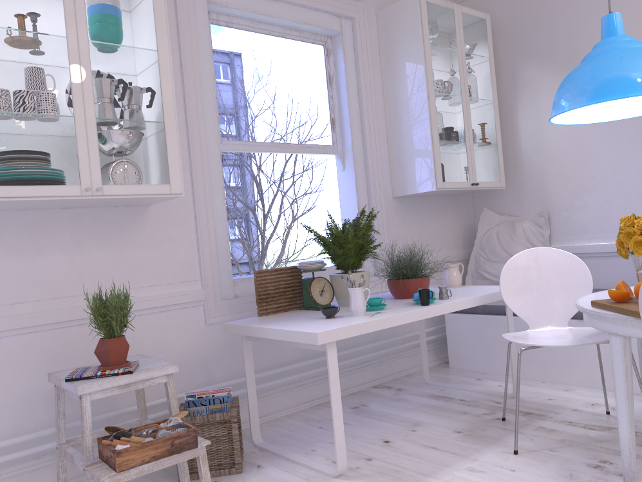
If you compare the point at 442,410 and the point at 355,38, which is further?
the point at 355,38

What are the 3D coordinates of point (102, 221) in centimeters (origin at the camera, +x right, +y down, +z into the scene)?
(-105, -9, 274)

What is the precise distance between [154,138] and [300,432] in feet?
5.34

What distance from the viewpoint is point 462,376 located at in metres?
3.75

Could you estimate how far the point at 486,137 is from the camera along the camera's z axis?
13.6 feet

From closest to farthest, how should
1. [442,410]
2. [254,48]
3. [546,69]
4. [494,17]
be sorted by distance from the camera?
[442,410]
[254,48]
[546,69]
[494,17]

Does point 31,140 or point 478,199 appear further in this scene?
point 478,199

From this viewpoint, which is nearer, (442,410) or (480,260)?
(442,410)

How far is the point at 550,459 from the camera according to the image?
2.33m

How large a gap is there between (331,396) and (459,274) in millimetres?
1443

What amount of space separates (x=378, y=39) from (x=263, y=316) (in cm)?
224

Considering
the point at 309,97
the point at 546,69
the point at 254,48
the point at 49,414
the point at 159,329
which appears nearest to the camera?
the point at 49,414

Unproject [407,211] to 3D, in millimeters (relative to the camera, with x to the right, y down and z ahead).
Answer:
(631, -217, 4142)

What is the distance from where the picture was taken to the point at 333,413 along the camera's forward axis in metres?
2.32

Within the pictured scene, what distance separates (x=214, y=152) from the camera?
10.5ft

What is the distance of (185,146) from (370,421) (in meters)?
1.76

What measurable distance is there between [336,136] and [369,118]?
264 millimetres

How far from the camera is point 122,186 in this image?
7.91 ft

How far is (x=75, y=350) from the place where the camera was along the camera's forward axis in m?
2.63

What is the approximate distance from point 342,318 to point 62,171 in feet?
4.32

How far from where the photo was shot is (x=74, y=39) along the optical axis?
2.32 m

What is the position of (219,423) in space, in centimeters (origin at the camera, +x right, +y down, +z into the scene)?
(-44, 79, 249)

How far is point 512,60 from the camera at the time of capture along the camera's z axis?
4288 millimetres
